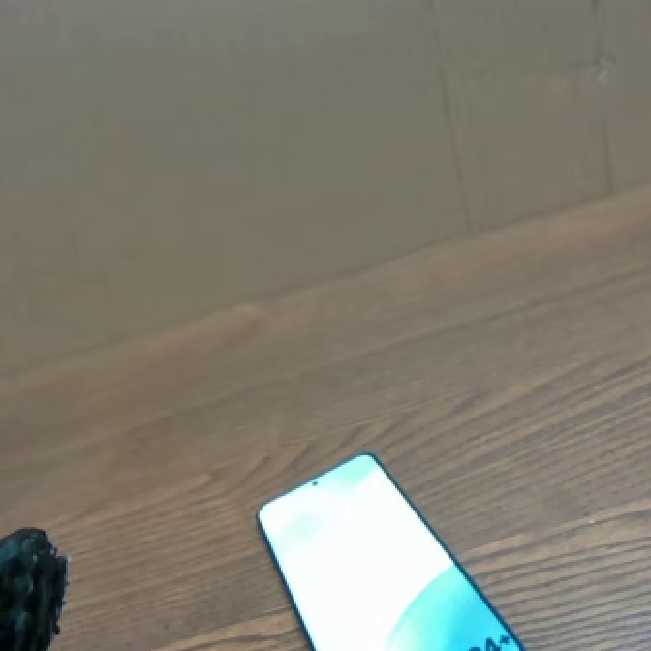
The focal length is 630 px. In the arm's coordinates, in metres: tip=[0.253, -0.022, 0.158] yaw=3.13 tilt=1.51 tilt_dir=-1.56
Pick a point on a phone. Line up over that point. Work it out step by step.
Phone: pixel (403, 628)
Going straight down, the gripper lands: below the image
Gap right in the image ≈ -0.024 m
Gap up in the image ≈ 0.104 m
Image right, in the arm's axes = (cos(yaw), sin(yaw)) = (cos(3.13), sin(3.13)) = (-1.000, 0.012)
Image up, in the arm's axes = (-sin(yaw), cos(yaw)) = (-0.012, -1.000)
Move = gap right × image right + gap up × image up = -0.024 × (-1.000, 0.012) + 0.104 × (-0.012, -1.000) = (0.023, -0.104) m
Target = tip + move = (0.253, -0.022) + (0.023, -0.104) = (0.276, -0.126) m
Distance to move = √(0.023² + (-0.104)²) = 0.107 m
Lined up to begin with (within 0.02 m)? 0.107 ≥ 0.02, so no
